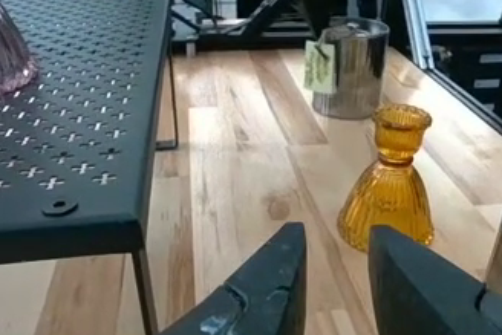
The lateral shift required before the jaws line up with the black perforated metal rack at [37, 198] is 0.09 m to the left.
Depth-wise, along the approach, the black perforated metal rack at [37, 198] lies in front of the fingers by 0.04 m.
